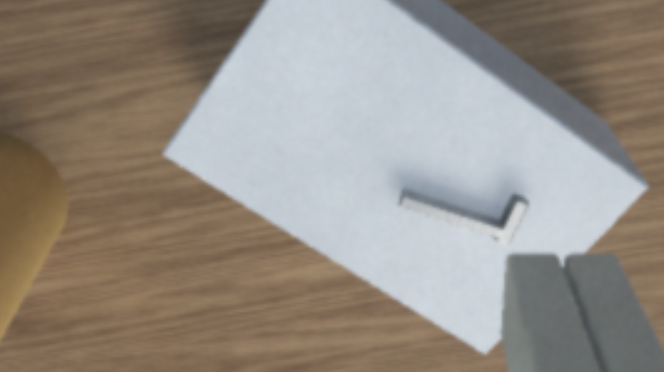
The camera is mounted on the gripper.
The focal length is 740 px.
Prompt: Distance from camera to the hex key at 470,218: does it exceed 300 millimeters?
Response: no

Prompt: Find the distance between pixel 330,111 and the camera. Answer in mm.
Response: It's 194 millimeters away.

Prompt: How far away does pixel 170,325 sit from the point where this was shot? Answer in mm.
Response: It's about 292 millimeters away.

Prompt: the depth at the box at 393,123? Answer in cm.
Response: About 19.4 centimeters from the camera.

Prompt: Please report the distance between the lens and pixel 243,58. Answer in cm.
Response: Estimated at 18.9 centimeters.

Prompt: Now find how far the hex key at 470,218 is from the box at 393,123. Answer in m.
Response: About 0.034 meters, straight-line.

